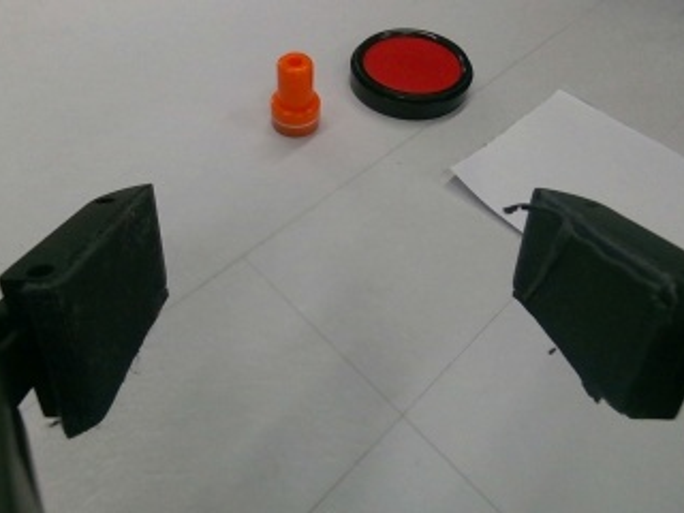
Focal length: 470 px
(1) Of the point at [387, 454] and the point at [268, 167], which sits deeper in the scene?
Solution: The point at [268, 167]
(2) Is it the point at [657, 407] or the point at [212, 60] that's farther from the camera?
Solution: The point at [212, 60]
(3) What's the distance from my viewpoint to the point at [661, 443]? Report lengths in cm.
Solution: 17.0cm
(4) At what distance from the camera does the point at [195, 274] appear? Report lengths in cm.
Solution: 19.0cm
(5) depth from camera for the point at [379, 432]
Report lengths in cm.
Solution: 16.3cm
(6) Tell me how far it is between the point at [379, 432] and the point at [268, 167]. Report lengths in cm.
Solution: 13.2cm
